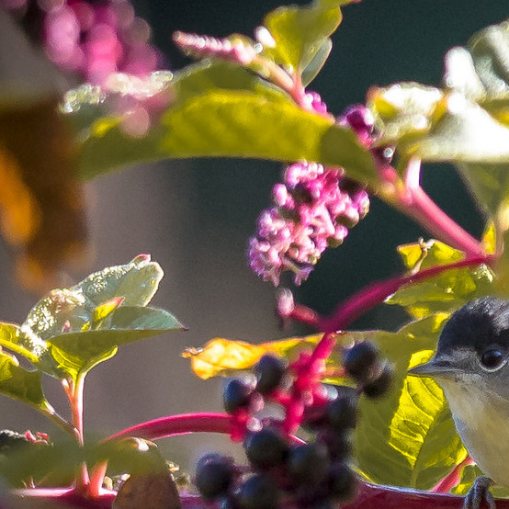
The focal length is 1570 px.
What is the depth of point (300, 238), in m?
0.495
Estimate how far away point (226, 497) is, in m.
0.392
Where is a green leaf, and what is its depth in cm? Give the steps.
Pixel: (225, 127)
Endpoints: (91, 127), (353, 132)
Size in pixels = √((353 − 91)² + (132 − 127)²) = 262 px
Physical size ≈ 5.6 cm
Depth = focal length × physical size / size in pixels = 1570 × 5.6 / 262 = 33.6 cm
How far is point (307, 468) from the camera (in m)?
0.380
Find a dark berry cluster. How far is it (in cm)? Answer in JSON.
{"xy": [283, 476], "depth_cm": 38.4}
